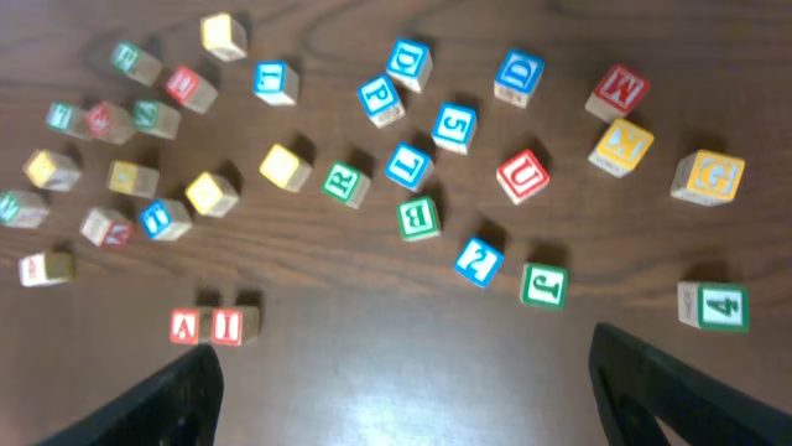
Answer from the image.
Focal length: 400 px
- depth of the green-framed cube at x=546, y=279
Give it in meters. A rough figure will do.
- 0.30 meters.
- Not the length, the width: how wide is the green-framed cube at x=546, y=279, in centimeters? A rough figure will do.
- 3 centimeters.
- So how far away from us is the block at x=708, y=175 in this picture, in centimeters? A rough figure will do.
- 28 centimeters.
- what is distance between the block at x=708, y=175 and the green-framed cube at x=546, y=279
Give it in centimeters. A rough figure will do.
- 14 centimeters.
